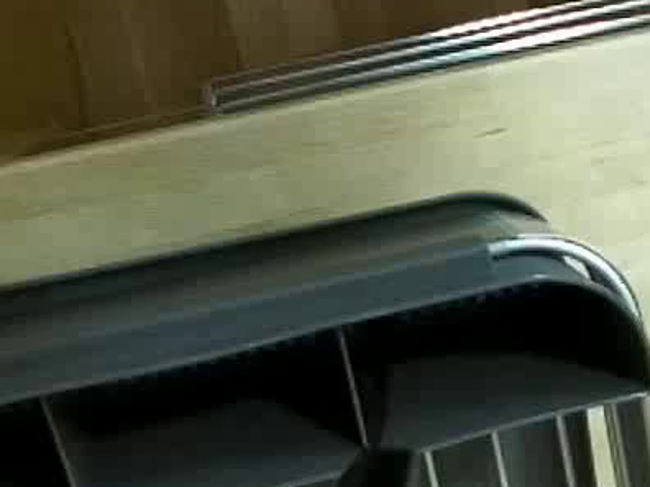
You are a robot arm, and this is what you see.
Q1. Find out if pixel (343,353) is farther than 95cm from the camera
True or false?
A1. False

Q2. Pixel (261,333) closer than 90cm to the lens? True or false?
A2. True

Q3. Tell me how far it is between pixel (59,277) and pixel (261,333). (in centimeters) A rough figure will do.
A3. 15

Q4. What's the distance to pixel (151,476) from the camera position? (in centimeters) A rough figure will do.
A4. 43

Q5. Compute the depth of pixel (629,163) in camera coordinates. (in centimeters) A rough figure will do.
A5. 56

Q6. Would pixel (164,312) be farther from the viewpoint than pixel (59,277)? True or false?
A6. False

